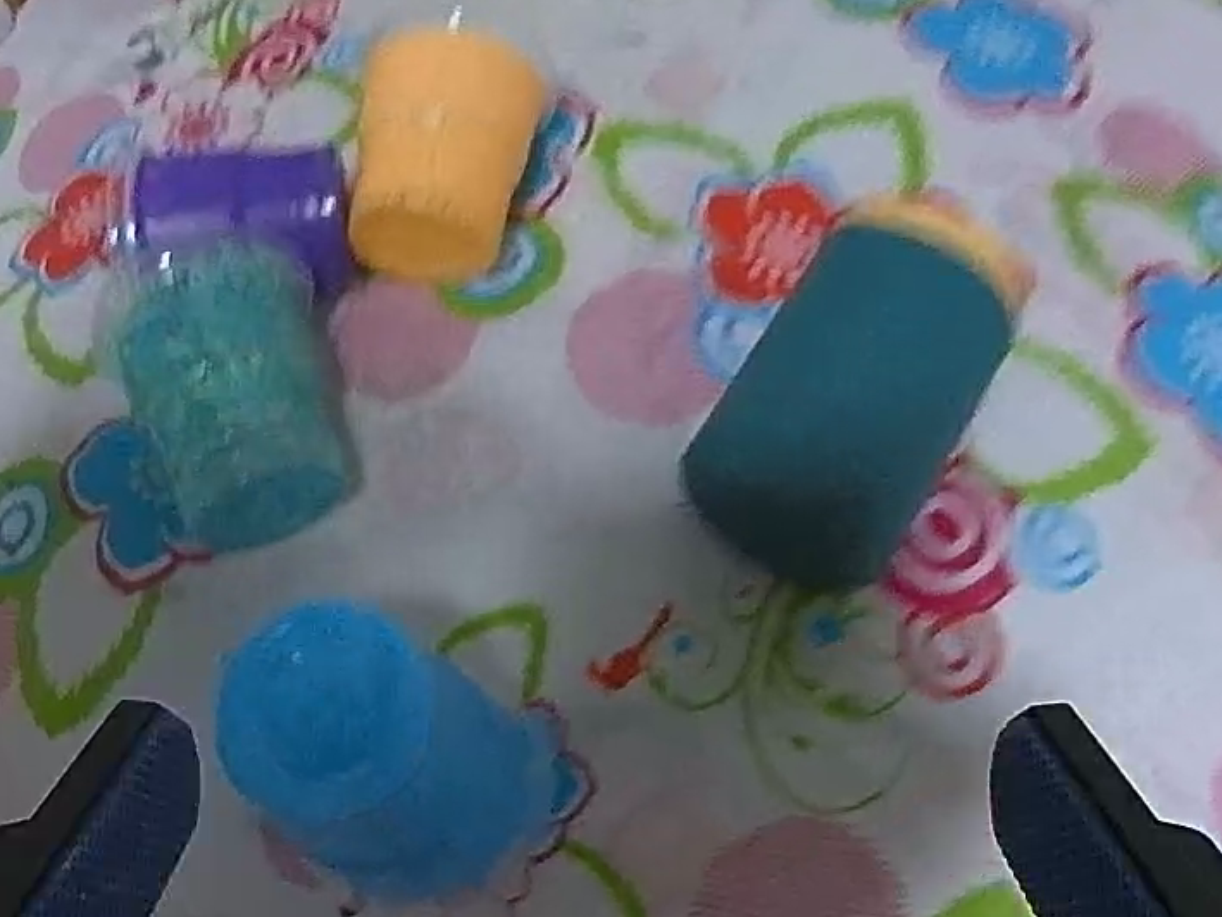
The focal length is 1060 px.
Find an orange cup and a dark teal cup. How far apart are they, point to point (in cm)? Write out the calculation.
Orange cup: pixel (443, 152), depth ≈ 34.5 cm
Dark teal cup: pixel (843, 419), depth ≈ 27.2 cm
Gap in the image plane ≈ 14.6 cm
Depth gap = 34.5 - 27.2 = 7.3 cm
Total distance = √(gap in the image plane² + depth gap²) = √(14.6² + 7.3²) = 16.3 cm
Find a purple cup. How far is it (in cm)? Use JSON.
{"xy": [236, 216], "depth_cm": 33.6}
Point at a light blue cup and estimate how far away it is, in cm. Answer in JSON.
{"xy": [366, 742], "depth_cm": 21.4}
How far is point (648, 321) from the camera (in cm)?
36.2
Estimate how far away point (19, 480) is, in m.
0.361
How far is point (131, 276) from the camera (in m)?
0.319
